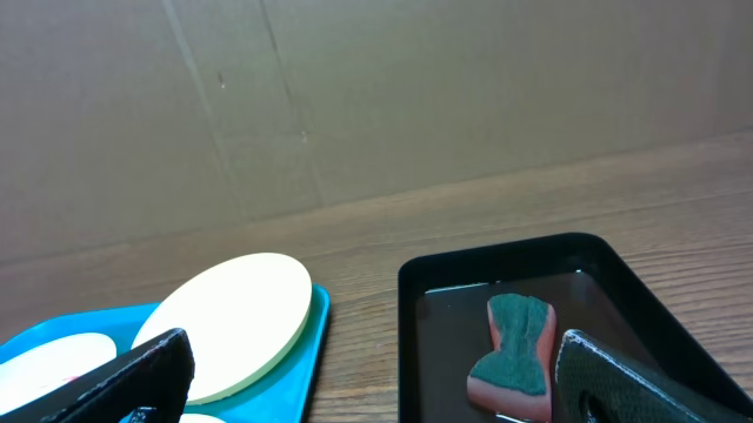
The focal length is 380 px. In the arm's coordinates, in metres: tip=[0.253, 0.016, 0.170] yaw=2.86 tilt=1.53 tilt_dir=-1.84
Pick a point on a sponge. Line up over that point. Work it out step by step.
Sponge: pixel (508, 377)
Going straight down, the gripper lands: below the picture
Offset right in the picture: about 0.056 m
Offset up in the picture: about 0.104 m
Picture right, in the arm's axes = (cos(yaw), sin(yaw)) = (cos(2.86), sin(2.86)) = (-0.961, 0.278)
Picture up, in the arm's axes = (-sin(yaw), cos(yaw)) = (-0.278, -0.961)
Move = offset right * picture right + offset up * picture up = 0.056 * (-0.961, 0.278) + 0.104 * (-0.278, -0.961) = (-0.083, -0.084) m
Target = tip + move = (0.253, 0.016) + (-0.083, -0.084) = (0.170, -0.068) m
Length of the move = sqrt((-0.083)^2 + (-0.084)^2) = 0.118 m
Lined up before moving (within 0.02 m)? 0.118 >= 0.02, so no
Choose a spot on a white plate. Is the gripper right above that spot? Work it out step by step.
White plate: pixel (239, 307)
Going straight down, the gripper lands: below the picture
Offset right in the picture: about -0.191 m
Offset up in the picture: about 0.255 m
Picture right, in the arm's axes = (cos(yaw), sin(yaw)) = (cos(2.86), sin(2.86)) = (-0.961, 0.278)
Picture up, in the arm's axes = (-sin(yaw), cos(yaw)) = (-0.278, -0.961)
Move = offset right * picture right + offset up * picture up = -0.191 * (-0.961, 0.278) + 0.255 * (-0.278, -0.961) = (0.113, -0.298) m
Target = tip + move = (0.253, 0.016) + (0.113, -0.298) = (0.366, -0.282) m
Length of the move = sqrt(0.113^2 + (-0.298)^2) = 0.319 m
Lined up (within 0.02 m)? 0.319 >= 0.02, so no
